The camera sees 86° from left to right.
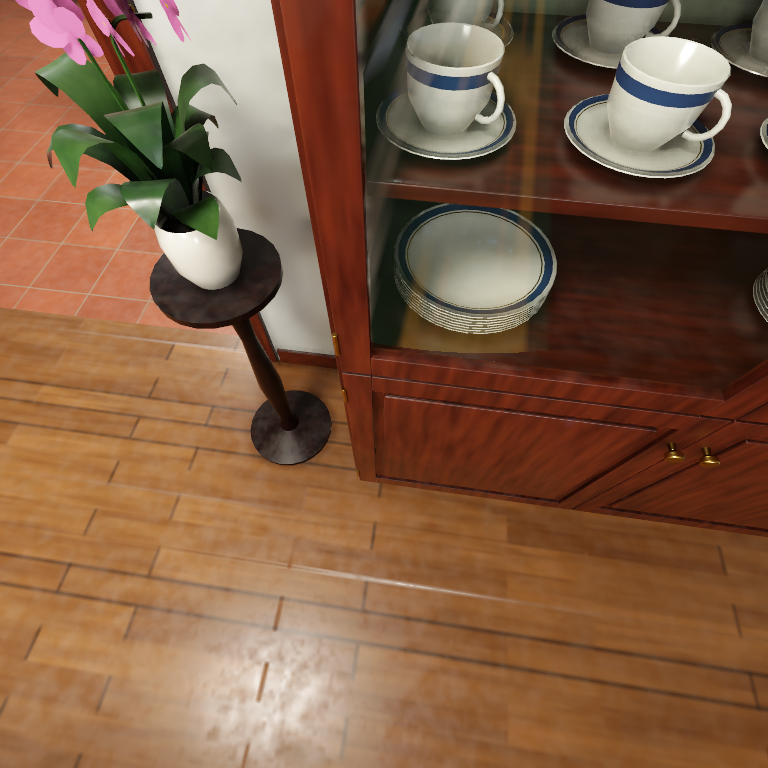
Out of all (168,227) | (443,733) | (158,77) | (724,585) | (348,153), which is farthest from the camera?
(724,585)

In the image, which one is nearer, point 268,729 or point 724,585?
point 268,729

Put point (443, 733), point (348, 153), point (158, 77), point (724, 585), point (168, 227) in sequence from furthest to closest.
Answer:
point (724, 585), point (443, 733), point (168, 227), point (158, 77), point (348, 153)

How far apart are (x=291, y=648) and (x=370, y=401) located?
2.534ft

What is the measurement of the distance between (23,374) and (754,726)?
7.696 feet

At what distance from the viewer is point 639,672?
3.350ft

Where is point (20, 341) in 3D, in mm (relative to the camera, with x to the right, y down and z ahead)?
(-1331, -156, 1499)

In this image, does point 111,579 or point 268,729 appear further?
point 111,579

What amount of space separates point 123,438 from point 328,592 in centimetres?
81.8

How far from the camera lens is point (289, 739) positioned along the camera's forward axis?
0.955 m

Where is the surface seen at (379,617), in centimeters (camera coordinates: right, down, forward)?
(-1.2, 61.4, 107.7)

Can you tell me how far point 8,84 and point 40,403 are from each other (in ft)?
7.568

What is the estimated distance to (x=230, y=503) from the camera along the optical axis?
3.997ft

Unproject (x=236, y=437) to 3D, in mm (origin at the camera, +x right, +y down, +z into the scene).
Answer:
(-476, 173, 1320)

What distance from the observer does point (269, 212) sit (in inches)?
35.76

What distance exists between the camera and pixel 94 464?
127.5cm

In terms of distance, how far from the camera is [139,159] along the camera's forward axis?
495 mm

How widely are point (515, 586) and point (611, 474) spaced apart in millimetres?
490

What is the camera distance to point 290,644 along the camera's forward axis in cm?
104.6

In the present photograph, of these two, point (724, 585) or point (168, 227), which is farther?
point (724, 585)

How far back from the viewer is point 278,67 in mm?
657

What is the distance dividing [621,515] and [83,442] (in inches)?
62.85

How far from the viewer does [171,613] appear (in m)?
1.079
